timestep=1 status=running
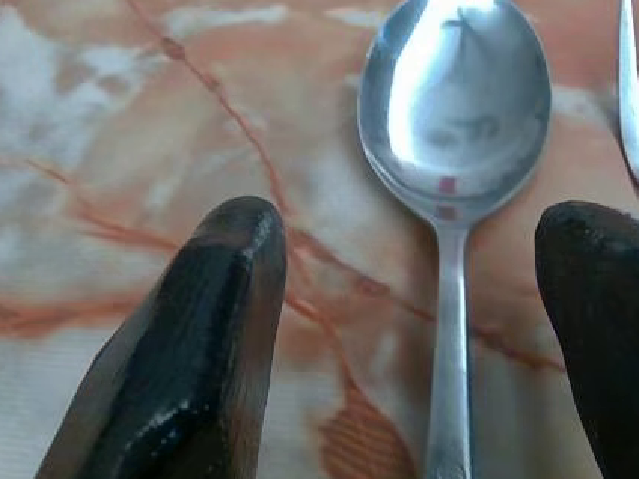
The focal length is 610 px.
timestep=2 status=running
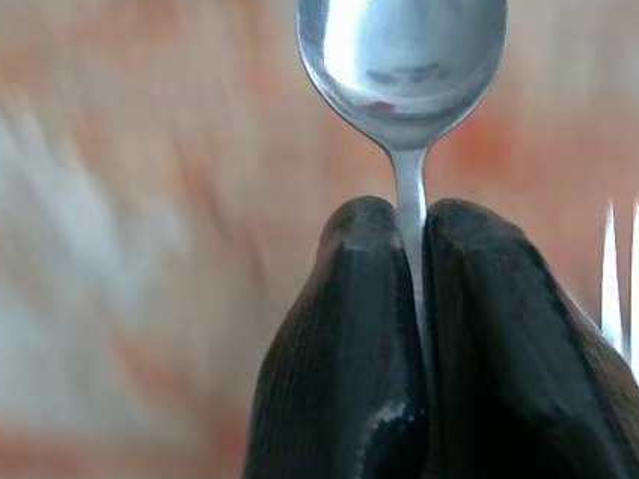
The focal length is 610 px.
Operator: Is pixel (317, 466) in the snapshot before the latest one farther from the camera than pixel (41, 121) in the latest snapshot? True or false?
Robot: false
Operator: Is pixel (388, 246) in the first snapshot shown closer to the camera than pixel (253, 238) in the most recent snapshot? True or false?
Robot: true
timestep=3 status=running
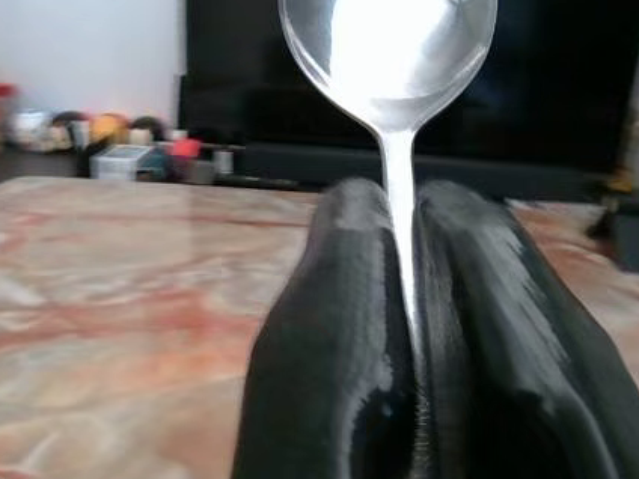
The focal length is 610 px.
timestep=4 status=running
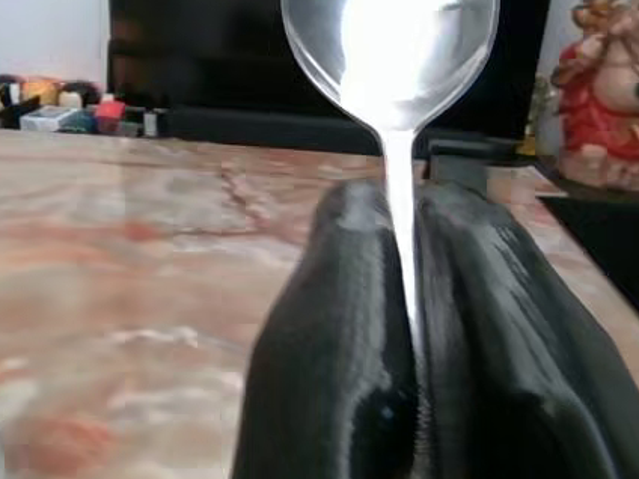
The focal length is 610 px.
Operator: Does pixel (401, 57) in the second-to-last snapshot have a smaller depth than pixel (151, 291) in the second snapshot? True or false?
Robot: true
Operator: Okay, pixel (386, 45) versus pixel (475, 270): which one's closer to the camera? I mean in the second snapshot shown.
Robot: pixel (475, 270)
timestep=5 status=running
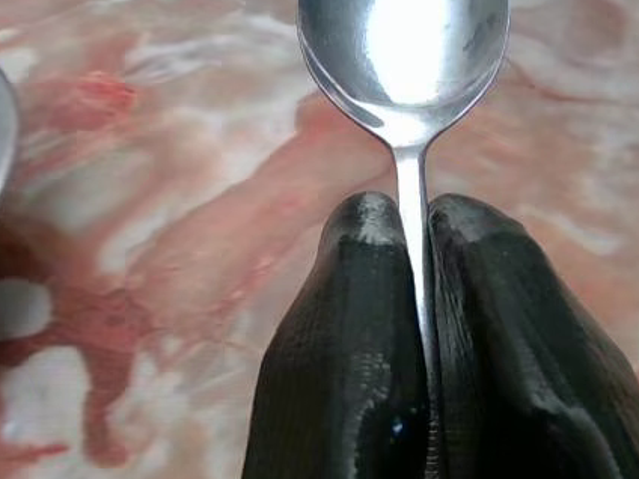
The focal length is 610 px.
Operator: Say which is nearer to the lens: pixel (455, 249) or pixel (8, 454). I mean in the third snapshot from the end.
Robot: pixel (455, 249)
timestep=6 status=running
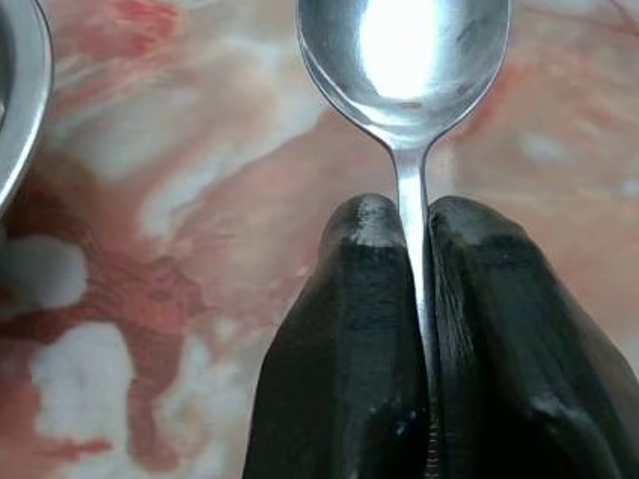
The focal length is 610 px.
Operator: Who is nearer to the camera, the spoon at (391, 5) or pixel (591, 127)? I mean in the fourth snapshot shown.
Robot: spoon at (391, 5)
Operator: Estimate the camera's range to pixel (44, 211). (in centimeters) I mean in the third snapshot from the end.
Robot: 52.6
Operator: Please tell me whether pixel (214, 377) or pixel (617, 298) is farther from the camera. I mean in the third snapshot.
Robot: pixel (617, 298)
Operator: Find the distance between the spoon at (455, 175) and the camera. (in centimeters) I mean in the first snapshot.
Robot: 12.2
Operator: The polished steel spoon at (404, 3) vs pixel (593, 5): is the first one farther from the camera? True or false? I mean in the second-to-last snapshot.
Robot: false
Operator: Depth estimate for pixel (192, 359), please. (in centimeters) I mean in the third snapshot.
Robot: 37.1
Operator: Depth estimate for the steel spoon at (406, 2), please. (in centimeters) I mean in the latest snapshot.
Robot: 11.5
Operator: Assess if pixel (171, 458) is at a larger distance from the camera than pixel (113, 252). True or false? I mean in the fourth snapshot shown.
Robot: false
